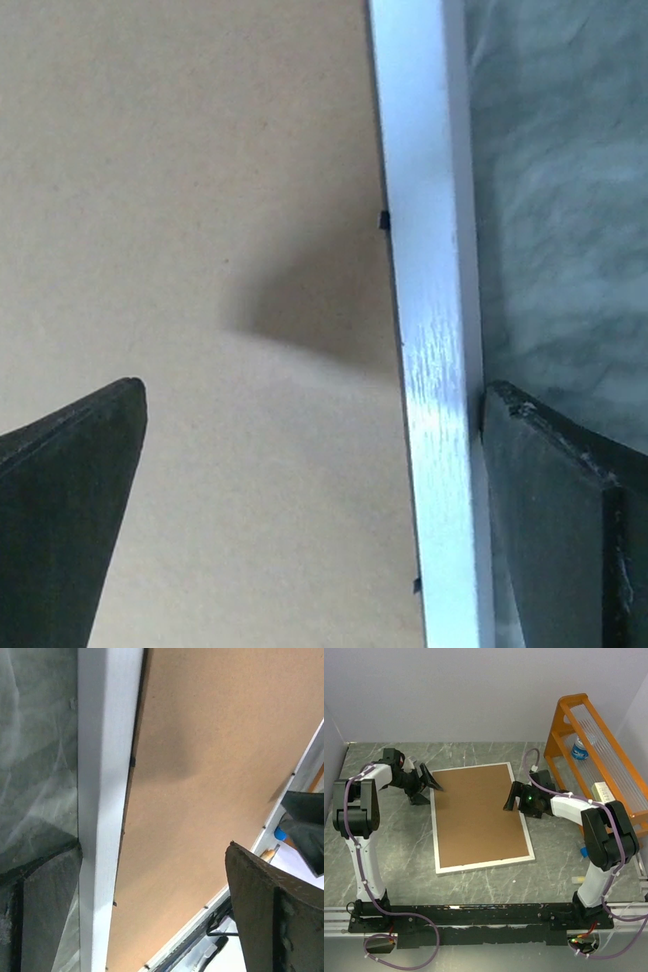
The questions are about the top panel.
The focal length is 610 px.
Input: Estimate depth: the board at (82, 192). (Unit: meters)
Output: 0.195 meters
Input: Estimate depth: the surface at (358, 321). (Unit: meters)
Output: 0.159 meters
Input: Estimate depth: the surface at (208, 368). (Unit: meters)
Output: 0.191 meters
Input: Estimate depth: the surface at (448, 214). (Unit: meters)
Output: 0.136 meters
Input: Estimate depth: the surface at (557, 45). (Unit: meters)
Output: 0.122 meters
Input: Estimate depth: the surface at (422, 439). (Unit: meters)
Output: 0.155 meters
